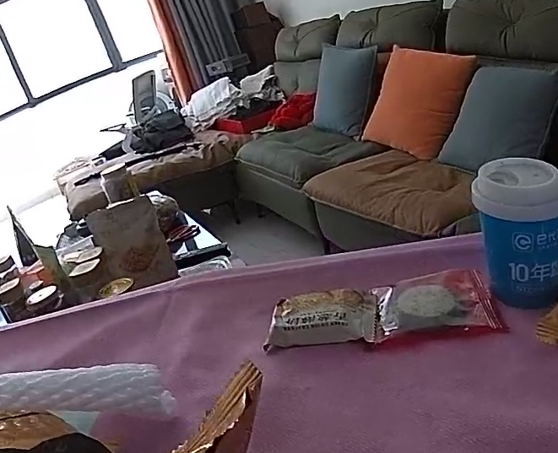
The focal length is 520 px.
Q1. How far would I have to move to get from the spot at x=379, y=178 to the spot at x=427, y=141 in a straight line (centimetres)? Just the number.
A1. 27.5

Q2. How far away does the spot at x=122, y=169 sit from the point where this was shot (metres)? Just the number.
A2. 1.817

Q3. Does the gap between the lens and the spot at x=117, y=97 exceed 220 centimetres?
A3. Yes.

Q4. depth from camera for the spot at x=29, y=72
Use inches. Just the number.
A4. 174.1

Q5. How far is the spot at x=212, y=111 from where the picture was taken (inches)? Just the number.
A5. 114.1

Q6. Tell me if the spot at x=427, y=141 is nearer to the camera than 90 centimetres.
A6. No.

